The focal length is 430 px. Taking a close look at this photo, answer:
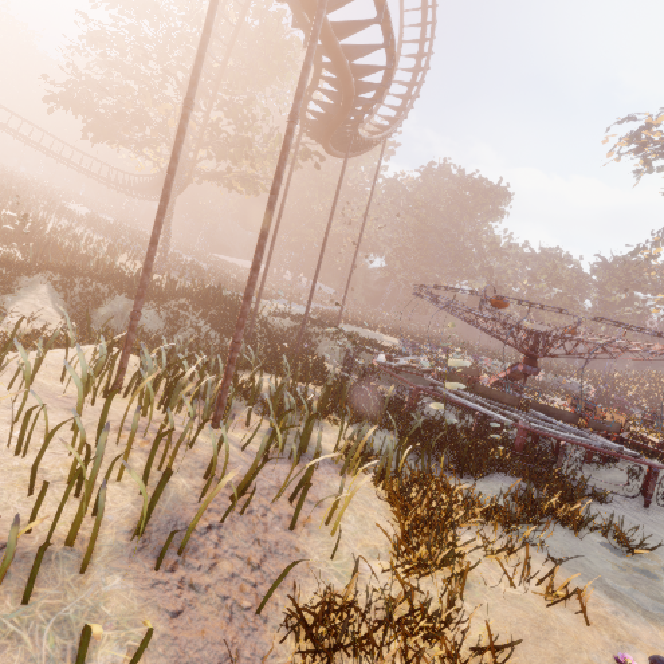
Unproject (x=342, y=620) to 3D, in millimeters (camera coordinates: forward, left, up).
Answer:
(4624, -84, -2879)

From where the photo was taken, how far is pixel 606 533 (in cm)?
827

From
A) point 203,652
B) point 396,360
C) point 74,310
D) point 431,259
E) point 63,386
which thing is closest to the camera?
point 203,652

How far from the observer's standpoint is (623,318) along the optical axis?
62312 mm

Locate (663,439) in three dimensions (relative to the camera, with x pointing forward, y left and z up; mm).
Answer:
(16911, -12023, -3803)

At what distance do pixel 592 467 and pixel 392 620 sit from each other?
1305 cm

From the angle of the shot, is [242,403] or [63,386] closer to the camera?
[63,386]

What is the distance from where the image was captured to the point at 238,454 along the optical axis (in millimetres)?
6627

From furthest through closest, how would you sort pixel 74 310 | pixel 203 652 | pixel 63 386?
pixel 74 310 > pixel 63 386 > pixel 203 652

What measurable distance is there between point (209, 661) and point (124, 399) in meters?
5.14

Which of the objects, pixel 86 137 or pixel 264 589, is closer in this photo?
pixel 264 589

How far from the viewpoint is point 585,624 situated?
5.56 meters

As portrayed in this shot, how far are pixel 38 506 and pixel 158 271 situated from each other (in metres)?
26.5

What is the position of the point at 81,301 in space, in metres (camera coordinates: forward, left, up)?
(14.06, 8.58, 1.09)

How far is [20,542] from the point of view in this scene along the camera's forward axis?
3.63 metres

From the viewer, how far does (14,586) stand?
10.6ft

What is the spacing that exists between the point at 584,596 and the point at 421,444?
16.9ft

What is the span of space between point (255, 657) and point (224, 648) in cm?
29

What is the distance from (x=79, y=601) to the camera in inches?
132

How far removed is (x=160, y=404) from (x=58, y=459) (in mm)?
2799

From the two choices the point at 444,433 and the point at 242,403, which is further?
the point at 444,433

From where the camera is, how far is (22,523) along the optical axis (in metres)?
3.84

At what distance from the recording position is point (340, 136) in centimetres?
1640
